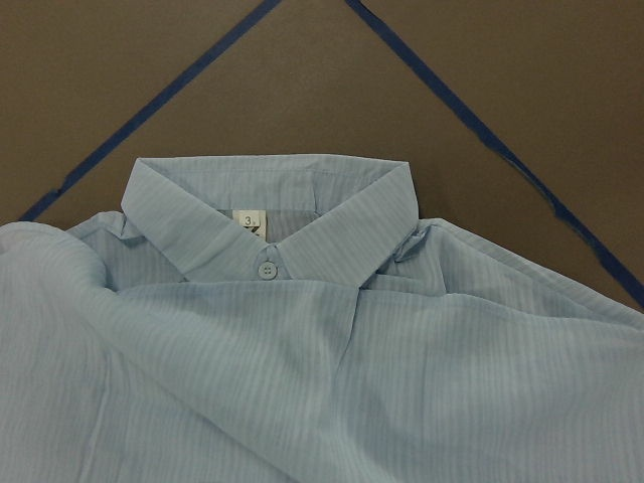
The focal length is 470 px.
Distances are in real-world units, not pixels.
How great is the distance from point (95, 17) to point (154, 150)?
125 millimetres

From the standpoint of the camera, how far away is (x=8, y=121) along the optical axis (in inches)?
14.68

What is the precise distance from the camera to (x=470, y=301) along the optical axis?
291 millimetres

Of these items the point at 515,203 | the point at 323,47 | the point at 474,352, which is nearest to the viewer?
the point at 474,352

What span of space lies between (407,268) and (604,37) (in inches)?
8.06

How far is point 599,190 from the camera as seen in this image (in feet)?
0.987

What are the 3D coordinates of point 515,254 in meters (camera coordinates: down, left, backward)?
(0.009, -0.124, -0.299)

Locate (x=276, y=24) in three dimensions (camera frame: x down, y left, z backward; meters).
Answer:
(-0.162, 0.035, -0.349)

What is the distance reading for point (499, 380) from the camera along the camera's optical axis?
0.908ft

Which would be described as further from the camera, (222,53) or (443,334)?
(222,53)

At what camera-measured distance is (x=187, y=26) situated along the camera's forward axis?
35.5 centimetres

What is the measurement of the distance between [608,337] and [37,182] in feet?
1.343

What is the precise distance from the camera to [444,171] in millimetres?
317

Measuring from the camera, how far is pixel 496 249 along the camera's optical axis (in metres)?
0.301

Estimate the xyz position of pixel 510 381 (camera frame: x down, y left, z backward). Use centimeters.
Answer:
(8.4, -11.1, -27.5)

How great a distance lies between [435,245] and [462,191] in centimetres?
4.2

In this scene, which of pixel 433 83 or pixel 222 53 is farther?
pixel 222 53

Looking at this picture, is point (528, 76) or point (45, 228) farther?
point (45, 228)

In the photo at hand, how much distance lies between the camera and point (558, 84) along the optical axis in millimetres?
313

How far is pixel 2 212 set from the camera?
1.185ft

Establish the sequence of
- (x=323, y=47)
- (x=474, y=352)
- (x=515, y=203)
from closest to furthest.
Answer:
(x=474, y=352) → (x=515, y=203) → (x=323, y=47)

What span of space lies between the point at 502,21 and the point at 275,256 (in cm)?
22.8

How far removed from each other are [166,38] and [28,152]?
5.55 inches
